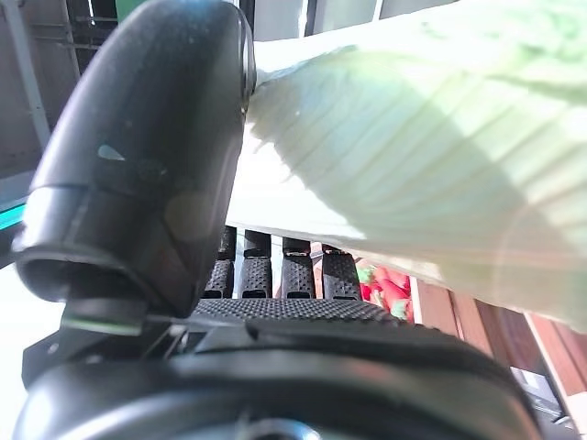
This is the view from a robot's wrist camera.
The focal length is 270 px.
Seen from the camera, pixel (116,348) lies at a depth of 4.9 centimeters.
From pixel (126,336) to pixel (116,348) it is 0.3 centimeters.
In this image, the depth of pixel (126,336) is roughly 4.9 centimeters.
